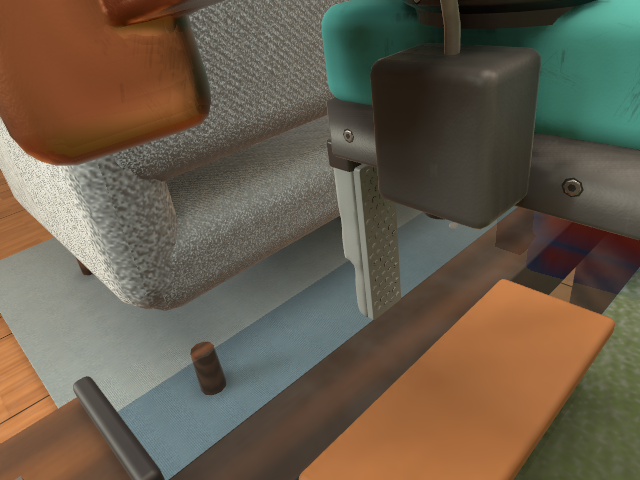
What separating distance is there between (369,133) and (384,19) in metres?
0.03

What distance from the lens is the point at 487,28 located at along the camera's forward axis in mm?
104

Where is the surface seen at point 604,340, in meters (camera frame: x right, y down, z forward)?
(0.134, 0.047, 0.230)

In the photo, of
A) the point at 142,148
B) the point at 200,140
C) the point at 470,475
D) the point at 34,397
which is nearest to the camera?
the point at 470,475

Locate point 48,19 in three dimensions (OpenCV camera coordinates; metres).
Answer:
(-0.042, -0.034, 0.076)

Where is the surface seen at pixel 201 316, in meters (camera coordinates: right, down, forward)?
(-0.371, 0.240, 1.529)

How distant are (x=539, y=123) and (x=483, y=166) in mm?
21

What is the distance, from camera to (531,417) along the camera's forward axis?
0.643 feet

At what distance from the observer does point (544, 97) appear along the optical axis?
0.348 ft

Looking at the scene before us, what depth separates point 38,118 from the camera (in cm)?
7.9

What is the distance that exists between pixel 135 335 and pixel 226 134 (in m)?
0.79

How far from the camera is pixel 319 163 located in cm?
126.7

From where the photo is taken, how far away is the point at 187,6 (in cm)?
7.6

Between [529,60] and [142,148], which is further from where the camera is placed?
[142,148]

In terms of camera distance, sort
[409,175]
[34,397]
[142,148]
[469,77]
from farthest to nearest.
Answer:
[34,397], [142,148], [409,175], [469,77]

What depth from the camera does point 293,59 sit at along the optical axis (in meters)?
1.06

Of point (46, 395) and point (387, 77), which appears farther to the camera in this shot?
point (46, 395)

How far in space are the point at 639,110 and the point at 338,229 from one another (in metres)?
1.80

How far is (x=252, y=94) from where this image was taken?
1.01 metres

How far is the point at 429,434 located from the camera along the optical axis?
0.639ft

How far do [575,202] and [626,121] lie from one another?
22mm

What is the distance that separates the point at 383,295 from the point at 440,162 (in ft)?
0.39

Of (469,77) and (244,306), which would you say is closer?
(469,77)
